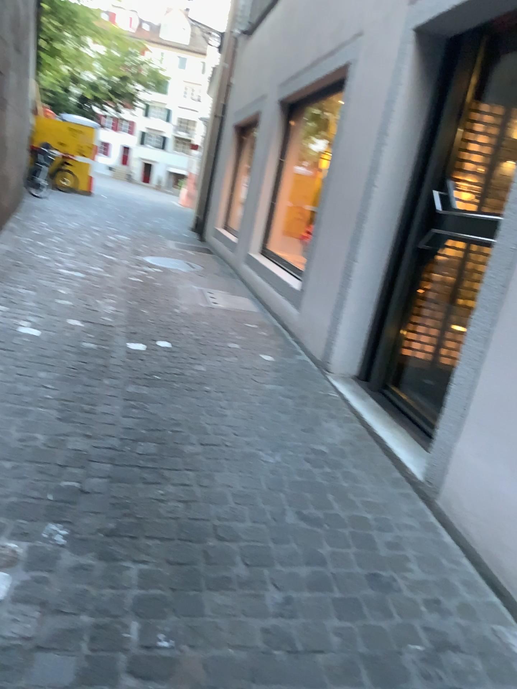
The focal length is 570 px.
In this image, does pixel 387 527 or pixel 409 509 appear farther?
pixel 409 509

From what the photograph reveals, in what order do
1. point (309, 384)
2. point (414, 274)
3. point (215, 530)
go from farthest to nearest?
point (309, 384) → point (414, 274) → point (215, 530)

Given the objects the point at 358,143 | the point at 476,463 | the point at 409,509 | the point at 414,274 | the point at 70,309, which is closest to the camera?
the point at 476,463

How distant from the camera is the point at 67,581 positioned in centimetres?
161

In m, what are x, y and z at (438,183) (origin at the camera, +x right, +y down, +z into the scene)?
(1.03, -0.88, 3.25)

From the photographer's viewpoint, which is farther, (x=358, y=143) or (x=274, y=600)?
(x=358, y=143)

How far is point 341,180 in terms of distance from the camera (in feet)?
13.5

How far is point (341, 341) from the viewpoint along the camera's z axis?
3.65 m

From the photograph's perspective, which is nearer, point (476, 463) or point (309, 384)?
point (476, 463)

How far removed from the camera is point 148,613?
1.54 metres

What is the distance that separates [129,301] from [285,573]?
3.47 metres

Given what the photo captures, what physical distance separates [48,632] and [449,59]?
3300 millimetres

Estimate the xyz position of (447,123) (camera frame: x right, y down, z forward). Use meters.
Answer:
(1.06, -1.19, 3.20)

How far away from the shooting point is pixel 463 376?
7.37 ft

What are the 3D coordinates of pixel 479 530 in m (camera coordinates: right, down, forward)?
(0.78, 0.68, 2.01)

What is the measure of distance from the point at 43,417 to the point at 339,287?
2043 millimetres

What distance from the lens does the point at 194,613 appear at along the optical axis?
1.57m

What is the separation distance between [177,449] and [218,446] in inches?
7.4

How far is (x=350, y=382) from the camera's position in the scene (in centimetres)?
362

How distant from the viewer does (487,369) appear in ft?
6.72

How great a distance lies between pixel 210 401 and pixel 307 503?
0.98 metres

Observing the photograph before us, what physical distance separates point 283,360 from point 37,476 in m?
2.16

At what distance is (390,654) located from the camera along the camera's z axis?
1.55m
